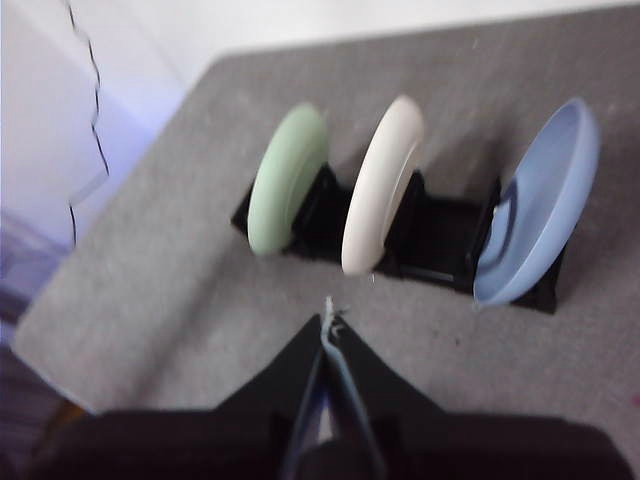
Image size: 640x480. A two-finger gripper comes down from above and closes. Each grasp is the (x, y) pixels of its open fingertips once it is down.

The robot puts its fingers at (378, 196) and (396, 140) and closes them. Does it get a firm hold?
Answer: No

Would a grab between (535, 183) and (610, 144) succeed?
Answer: No

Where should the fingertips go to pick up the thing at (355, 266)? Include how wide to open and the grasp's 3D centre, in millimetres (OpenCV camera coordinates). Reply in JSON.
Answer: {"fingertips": [[357, 167], [421, 168]], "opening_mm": 65, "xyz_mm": [56, -66, 423]}

